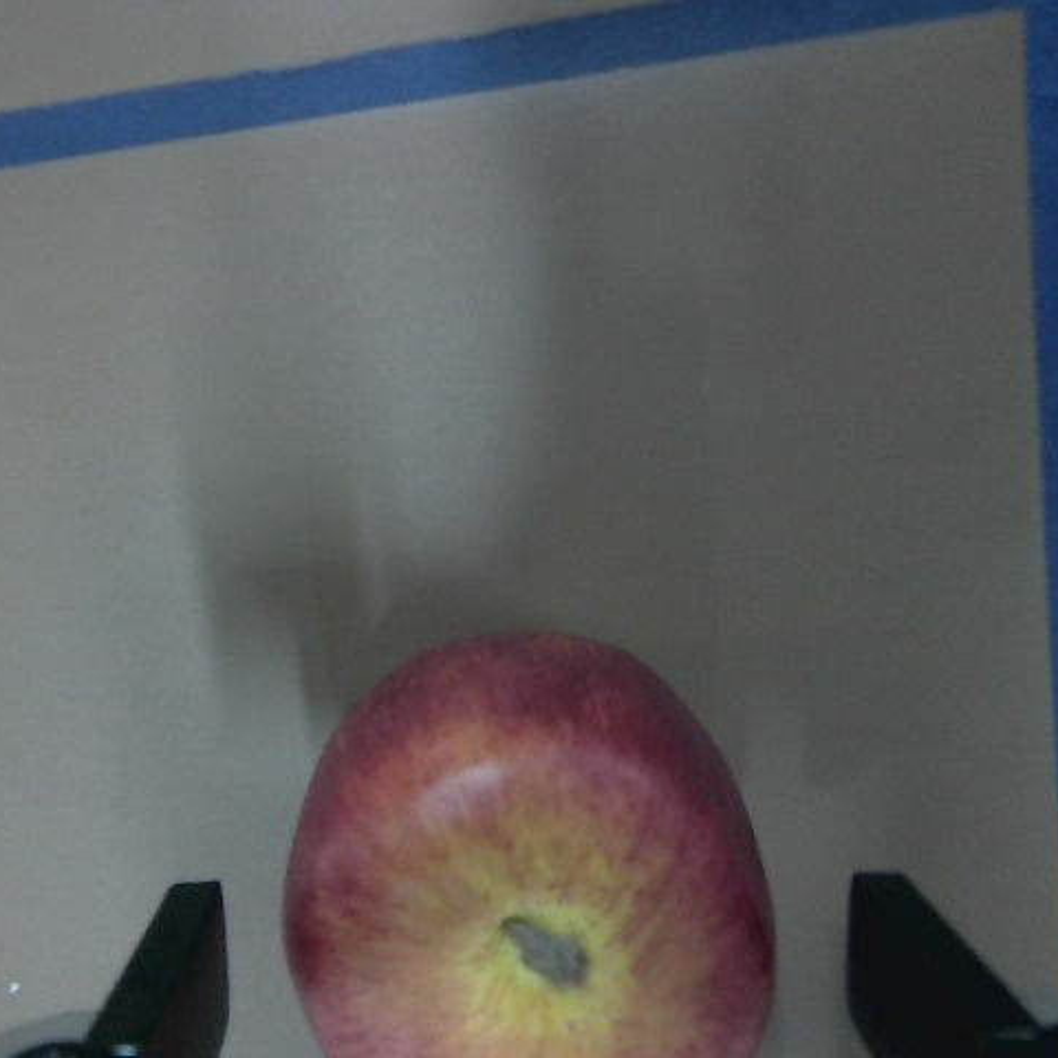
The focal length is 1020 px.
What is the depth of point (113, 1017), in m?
0.112
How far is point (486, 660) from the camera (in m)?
0.157
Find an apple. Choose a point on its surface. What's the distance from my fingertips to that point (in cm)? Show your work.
Where the fingertips would meet: pixel (530, 899), depth ≈ 16.0 cm
Apple: pixel (525, 880), depth ≈ 13.1 cm
Forward = object depth - fingertip depth = 13.1 - 16.0 = -2.9 cm
Right of the fingertips ≈ -0.3 cm
Down from the fingertips ≈ -1.3 cm
Distance = √(forward² + right² + down²) = √((-2.9)² + (-0.3)² + (-1.3)²) = 3.2 cm
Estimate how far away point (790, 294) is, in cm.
17.5
